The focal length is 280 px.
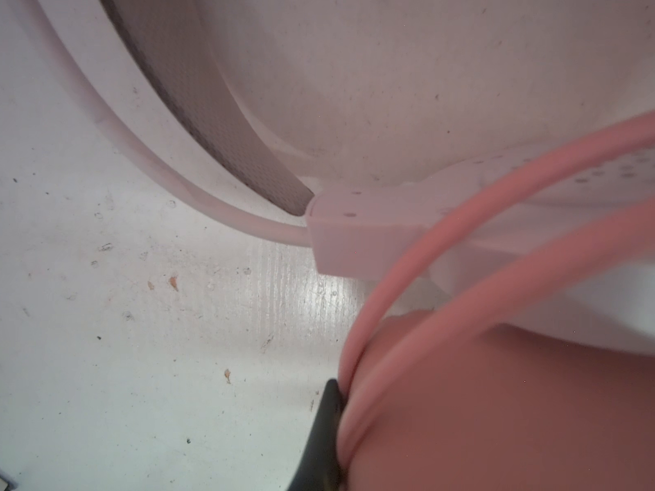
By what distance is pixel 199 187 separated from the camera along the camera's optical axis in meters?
0.13

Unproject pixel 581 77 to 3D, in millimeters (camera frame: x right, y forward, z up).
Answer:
(108, 108, 67)

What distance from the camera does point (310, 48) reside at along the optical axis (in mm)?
110

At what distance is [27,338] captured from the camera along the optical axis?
0.17m

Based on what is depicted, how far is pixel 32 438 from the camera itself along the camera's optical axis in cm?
19.9

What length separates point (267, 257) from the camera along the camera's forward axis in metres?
0.14

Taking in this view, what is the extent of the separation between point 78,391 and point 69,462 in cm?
6.9

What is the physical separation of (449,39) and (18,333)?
0.855 feet

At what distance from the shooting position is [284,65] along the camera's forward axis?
0.11 meters

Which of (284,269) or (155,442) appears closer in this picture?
(284,269)

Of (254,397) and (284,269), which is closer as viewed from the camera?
(284,269)

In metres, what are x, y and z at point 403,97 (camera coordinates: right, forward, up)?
(0.033, 0.114, 0.059)

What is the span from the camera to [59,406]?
187mm

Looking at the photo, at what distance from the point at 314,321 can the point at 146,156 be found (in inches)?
4.34

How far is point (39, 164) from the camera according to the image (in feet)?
0.43

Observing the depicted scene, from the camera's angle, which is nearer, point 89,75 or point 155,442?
point 89,75

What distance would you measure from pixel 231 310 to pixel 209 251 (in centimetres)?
3.4

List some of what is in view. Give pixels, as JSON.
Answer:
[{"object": "white headphones", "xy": [358, 225]}]
